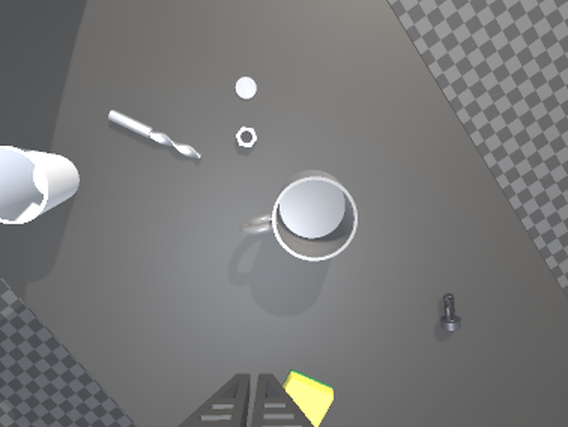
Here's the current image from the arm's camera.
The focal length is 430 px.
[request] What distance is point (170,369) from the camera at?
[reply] Approximately 50.9 centimeters.
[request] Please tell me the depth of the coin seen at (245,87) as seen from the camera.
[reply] It's roughly 44.8 centimeters from the lens.
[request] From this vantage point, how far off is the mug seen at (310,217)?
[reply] Depth: 46.7 centimeters.
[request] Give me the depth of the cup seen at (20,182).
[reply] Around 45.3 centimeters.
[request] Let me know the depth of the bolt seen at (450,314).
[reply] Maybe 46.7 centimeters.
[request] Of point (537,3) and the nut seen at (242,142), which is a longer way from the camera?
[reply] That's point (537,3).
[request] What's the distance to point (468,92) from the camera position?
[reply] Approximately 129.0 centimeters.
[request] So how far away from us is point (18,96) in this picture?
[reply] Around 46.1 centimeters.
